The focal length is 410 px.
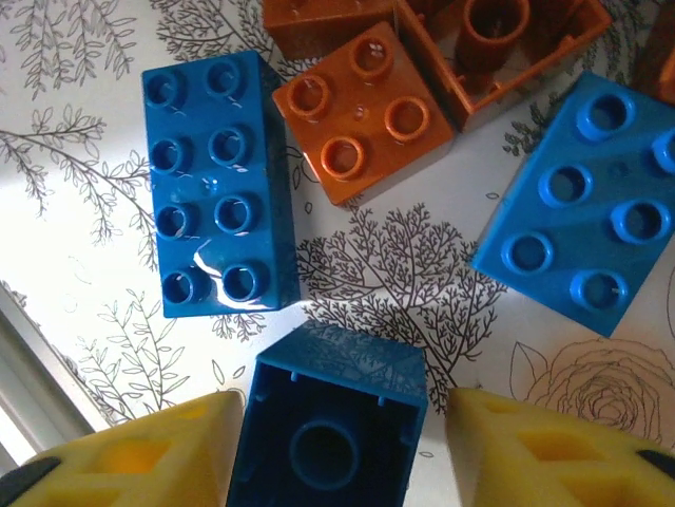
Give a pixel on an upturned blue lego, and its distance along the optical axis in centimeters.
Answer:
(338, 407), 7.9 centimeters

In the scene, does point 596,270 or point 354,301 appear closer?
point 596,270

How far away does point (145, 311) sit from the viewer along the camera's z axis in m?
0.12

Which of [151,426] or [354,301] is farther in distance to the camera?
[354,301]

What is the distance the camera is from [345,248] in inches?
4.51

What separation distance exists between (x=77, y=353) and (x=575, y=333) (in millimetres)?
146

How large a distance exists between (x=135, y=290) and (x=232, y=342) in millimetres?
35

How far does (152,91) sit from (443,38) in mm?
75

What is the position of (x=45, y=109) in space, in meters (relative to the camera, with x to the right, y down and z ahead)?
(-0.094, -0.046, 0.130)

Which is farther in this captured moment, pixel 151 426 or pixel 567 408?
pixel 567 408

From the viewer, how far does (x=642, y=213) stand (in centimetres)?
8.2

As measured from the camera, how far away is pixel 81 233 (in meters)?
0.13

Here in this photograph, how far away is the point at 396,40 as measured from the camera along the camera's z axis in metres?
0.09

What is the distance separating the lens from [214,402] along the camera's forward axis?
83 mm

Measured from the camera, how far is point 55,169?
0.427 feet

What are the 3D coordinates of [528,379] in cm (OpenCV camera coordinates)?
(4.9, 3.3, 10.7)

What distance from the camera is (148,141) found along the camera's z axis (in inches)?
4.04

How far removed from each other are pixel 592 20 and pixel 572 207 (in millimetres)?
37
